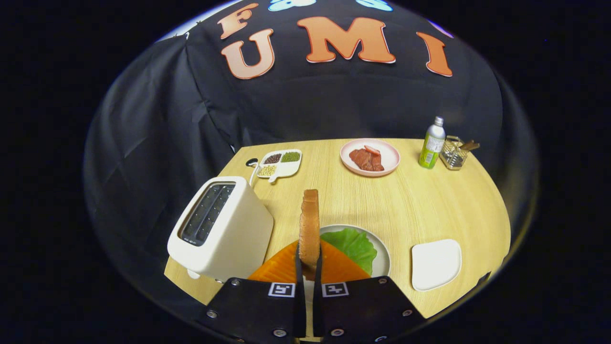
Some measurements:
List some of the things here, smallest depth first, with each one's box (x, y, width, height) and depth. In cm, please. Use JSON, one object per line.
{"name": "white toaster", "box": [168, 176, 106, 106], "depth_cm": 18.6}
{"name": "round white plate", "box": [304, 224, 87, 83], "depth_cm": 23.7}
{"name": "green lettuce leaf", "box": [320, 228, 57, 48], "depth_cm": 27.4}
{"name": "green bottle", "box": [419, 117, 27, 52], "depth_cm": 33.9}
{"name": "red meat slice", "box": [371, 155, 13, 16], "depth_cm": 46.5}
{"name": "red meat slice", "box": [356, 150, 17, 21], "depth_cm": 48.7}
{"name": "pink plate", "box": [340, 139, 60, 38], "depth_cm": 49.7}
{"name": "white divided tray", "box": [257, 149, 46, 34], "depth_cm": 52.2}

